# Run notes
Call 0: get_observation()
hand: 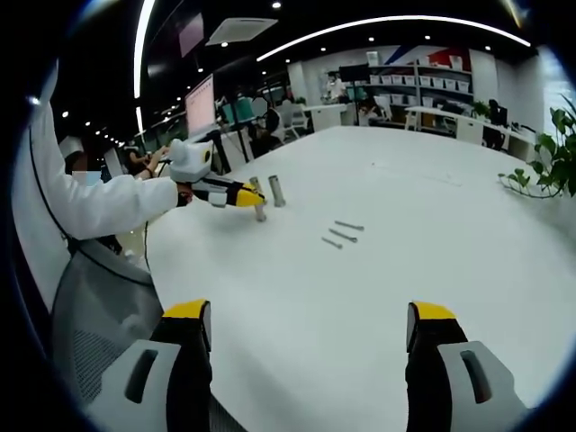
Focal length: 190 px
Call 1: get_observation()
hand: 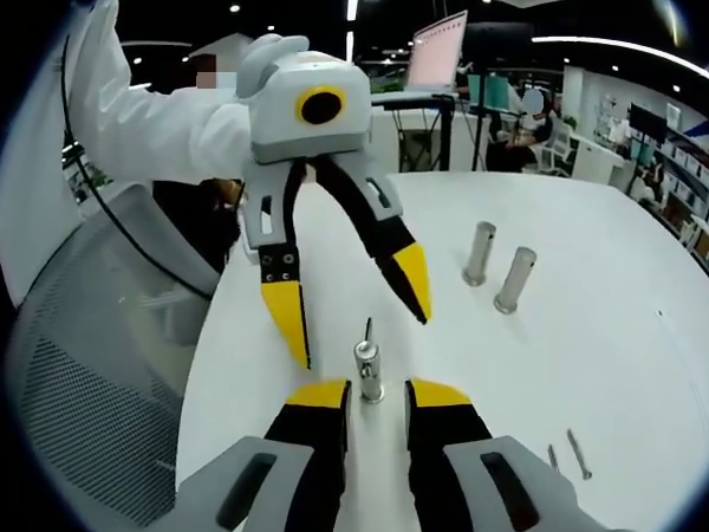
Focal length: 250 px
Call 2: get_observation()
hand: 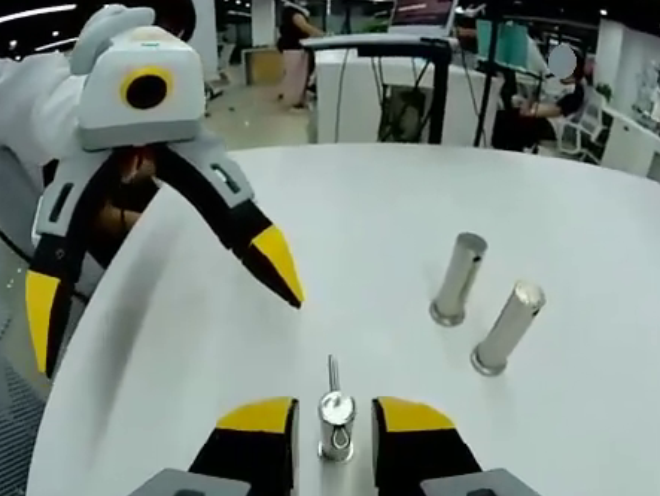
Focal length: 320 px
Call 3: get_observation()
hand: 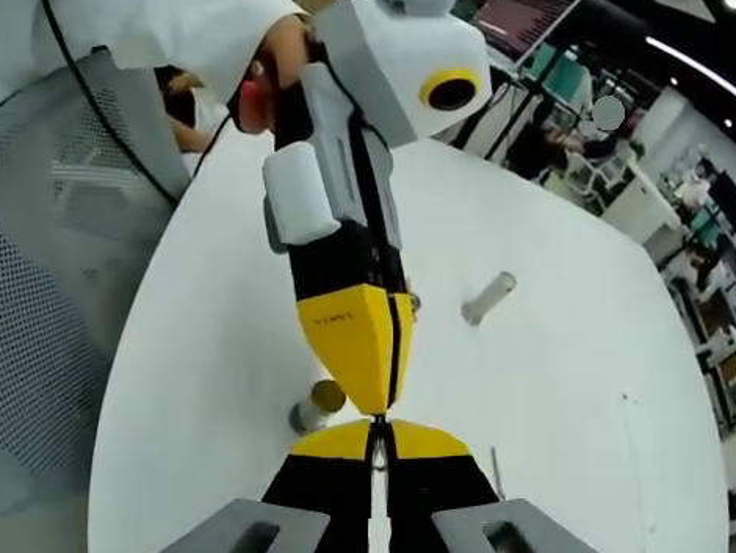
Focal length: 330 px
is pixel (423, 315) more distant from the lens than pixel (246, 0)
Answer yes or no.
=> yes
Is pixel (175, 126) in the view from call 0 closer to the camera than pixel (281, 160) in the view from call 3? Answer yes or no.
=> no
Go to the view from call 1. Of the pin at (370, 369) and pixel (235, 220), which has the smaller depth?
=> pin at (370, 369)
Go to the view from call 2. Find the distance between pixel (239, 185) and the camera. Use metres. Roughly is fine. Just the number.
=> 0.2
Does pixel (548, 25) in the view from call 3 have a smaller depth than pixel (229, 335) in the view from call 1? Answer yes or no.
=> no
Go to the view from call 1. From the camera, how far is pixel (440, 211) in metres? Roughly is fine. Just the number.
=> 0.4
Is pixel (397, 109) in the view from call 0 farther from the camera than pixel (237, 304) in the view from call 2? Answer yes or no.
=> yes
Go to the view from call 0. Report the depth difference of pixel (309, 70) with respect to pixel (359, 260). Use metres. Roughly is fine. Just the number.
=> 4.4
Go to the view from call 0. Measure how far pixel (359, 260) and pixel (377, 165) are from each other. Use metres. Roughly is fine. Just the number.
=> 0.4
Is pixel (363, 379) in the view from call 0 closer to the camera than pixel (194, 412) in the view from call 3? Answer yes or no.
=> yes
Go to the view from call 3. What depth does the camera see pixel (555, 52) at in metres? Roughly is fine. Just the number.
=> 1.3
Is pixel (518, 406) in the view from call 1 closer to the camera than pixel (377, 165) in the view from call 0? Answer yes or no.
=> yes
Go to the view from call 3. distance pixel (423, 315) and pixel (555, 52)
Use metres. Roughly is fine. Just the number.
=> 1.8
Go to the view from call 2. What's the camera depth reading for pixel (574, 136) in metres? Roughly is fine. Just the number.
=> 1.6
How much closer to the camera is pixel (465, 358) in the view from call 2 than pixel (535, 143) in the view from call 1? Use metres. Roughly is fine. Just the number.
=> 1.4
